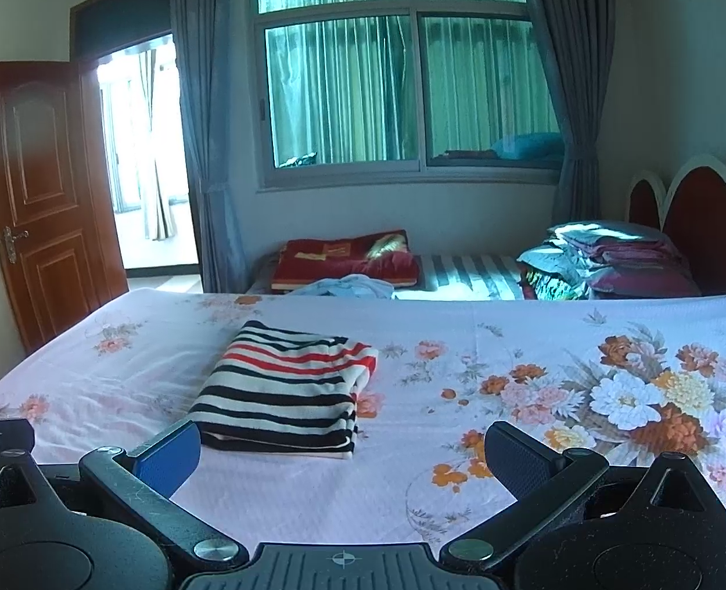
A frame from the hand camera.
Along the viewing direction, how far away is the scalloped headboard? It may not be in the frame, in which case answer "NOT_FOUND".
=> Around 4.4 feet
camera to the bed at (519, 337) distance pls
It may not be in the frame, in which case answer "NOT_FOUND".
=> Around 2.4 feet
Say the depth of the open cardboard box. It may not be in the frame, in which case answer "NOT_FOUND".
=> NOT_FOUND
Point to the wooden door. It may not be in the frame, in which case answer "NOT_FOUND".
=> (43, 192)
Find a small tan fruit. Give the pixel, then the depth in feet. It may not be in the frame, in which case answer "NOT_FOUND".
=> NOT_FOUND
